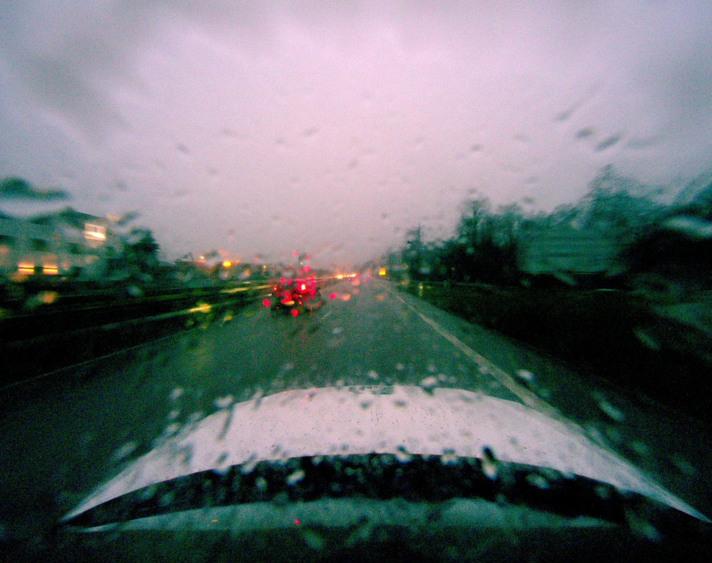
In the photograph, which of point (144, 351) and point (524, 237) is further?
point (524, 237)

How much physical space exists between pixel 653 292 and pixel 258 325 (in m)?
10.0

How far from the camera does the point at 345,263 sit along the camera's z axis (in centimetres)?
6792

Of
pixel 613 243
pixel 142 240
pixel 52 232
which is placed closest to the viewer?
pixel 613 243

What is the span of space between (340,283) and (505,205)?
5895 centimetres

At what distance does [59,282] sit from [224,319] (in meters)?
27.3

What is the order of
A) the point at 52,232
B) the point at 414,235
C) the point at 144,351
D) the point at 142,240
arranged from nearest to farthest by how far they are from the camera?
the point at 144,351, the point at 414,235, the point at 52,232, the point at 142,240

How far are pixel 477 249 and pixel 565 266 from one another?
2.76m

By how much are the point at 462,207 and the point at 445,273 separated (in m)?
32.3

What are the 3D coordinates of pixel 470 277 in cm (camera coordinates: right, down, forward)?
(415, -16, 1051)

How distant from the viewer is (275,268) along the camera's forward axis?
11.0 meters

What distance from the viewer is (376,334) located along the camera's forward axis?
299 inches

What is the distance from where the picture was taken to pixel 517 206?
27.5ft

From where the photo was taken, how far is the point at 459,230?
33.8 feet

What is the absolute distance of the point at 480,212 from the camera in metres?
10.0

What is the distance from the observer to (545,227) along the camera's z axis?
372 inches

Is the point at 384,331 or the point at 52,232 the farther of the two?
the point at 52,232

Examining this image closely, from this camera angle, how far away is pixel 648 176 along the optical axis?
8386 millimetres

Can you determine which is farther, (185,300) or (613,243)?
(185,300)

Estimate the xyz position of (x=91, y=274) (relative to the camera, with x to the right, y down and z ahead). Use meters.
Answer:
(-34.56, -0.92, 40.51)

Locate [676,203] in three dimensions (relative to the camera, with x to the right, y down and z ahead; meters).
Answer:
(9.20, -2.22, 8.08)

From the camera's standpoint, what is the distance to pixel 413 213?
32.0 meters

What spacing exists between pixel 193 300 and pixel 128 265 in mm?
16291
